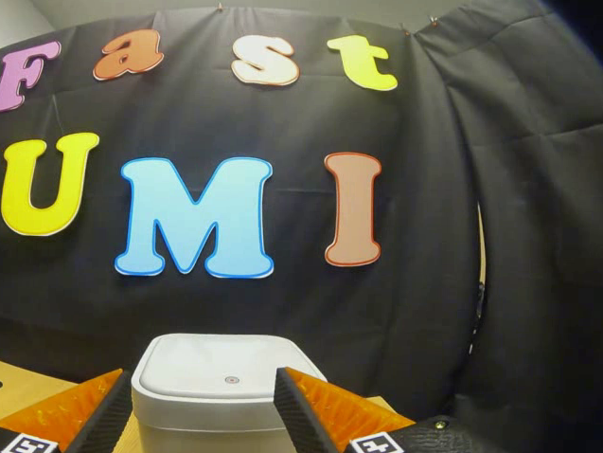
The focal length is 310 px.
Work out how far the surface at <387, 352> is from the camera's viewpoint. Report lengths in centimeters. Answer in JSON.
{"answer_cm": 72.9}
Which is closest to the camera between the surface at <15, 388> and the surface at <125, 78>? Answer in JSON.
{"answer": "surface at <15, 388>"}
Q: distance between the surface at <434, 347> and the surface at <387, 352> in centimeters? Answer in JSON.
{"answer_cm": 13.6}
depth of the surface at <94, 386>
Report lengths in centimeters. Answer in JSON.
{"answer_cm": 9.7}
